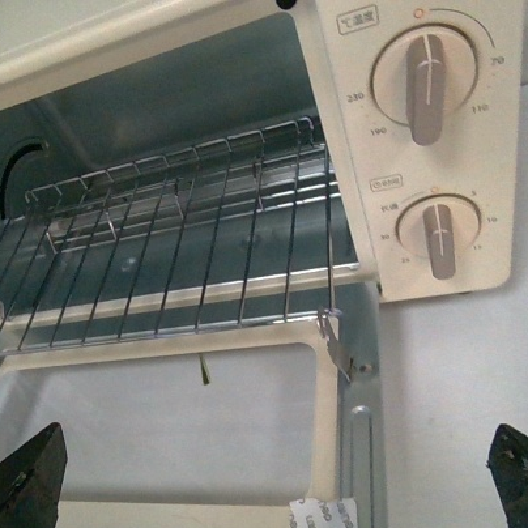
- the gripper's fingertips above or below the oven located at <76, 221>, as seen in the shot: below
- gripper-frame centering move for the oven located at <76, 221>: left by 5.2 inches, down by 3.0 inches
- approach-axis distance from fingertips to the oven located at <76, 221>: 13.3 inches
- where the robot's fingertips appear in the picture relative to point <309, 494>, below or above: above
